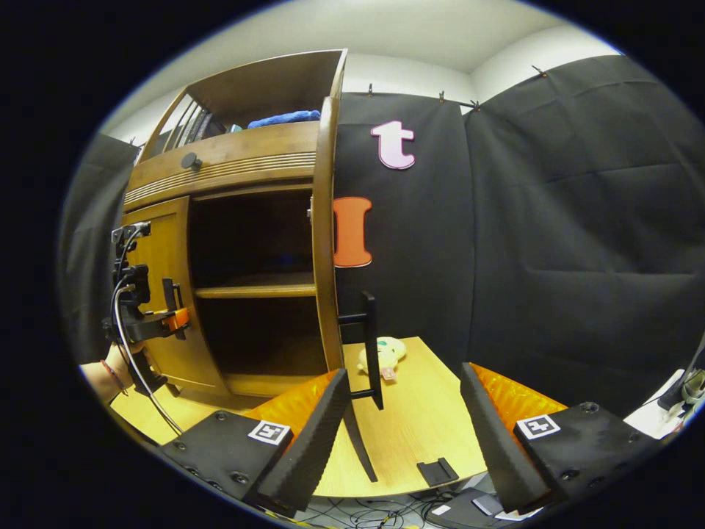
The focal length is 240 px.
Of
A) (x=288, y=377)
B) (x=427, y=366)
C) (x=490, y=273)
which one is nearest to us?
(x=288, y=377)

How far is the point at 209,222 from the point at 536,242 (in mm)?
1222

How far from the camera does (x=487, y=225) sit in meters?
0.935

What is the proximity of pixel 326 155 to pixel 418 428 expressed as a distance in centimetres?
62.2

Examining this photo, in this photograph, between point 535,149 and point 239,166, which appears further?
point 535,149

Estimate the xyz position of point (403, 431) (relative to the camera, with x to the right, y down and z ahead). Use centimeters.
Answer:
(9.6, 45.5, 41.9)

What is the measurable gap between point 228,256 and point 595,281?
4.069ft

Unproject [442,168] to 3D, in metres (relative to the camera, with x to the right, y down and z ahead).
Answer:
(0.413, -0.534, 0.987)

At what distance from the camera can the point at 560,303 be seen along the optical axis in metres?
0.552

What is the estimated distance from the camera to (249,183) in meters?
0.412

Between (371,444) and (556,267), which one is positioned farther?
(556,267)

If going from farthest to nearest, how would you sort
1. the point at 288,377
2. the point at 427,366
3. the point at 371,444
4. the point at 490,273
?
the point at 490,273
the point at 427,366
the point at 288,377
the point at 371,444

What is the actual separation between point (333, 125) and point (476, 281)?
107.5cm

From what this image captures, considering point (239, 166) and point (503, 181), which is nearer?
point (239, 166)

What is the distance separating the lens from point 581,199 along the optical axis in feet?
1.491

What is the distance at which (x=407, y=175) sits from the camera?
39.34 inches

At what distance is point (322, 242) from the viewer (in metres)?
0.157

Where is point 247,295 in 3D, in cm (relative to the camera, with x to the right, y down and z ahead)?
(-21.3, 6.7, 43.3)

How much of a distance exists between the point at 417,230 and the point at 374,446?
0.953 metres

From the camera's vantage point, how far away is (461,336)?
3.418 feet

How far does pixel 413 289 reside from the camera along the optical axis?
105.5 cm

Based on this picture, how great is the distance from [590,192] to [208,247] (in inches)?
52.56

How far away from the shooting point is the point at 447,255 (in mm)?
1027
